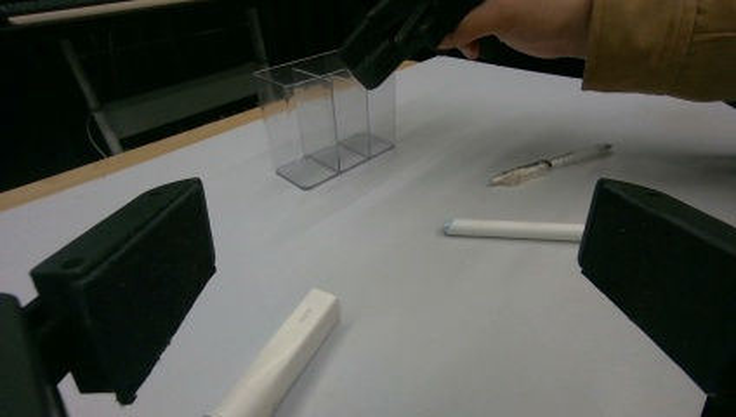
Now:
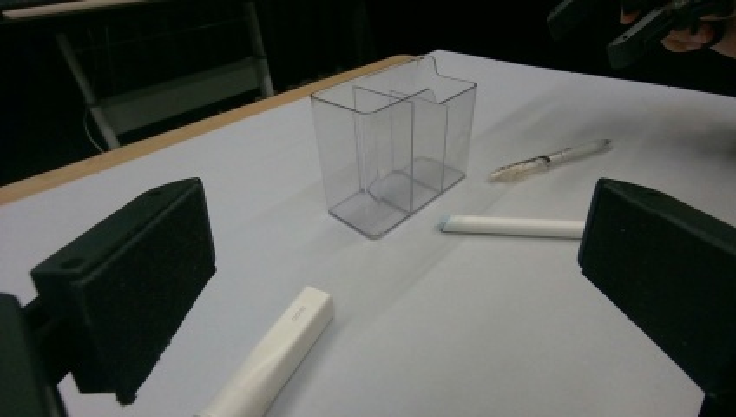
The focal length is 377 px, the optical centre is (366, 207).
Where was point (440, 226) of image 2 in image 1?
[443, 230]
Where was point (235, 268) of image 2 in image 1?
[241, 271]
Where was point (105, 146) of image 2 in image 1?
[107, 151]
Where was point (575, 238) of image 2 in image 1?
[575, 241]
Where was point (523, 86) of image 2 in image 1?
[524, 91]
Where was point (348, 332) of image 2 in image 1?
[353, 334]
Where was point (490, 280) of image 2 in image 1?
[493, 283]
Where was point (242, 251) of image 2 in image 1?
[247, 253]
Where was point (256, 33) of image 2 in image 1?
[257, 39]
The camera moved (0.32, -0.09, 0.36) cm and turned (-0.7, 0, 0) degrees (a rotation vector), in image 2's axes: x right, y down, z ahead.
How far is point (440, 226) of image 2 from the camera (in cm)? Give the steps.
Match in image 1: (443, 230)
Lens distortion: small
Corrected for the turn = (443, 230) rotated by (0.7, 0, 0) degrees = (443, 225)
Parallax in x = 443 - 440 = 3 px, too small to triangulate
Depth by eye ≈ 29.3 cm
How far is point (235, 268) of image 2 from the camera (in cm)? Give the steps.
Match in image 1: (241, 271)
Lens distortion: small
Corrected for the turn = (241, 271) rotated by (0.7, 0, 0) degrees = (241, 266)
Parallax in x = 241 - 235 = 6 px, too small to triangulate
Depth by eye ≈ 27.3 cm
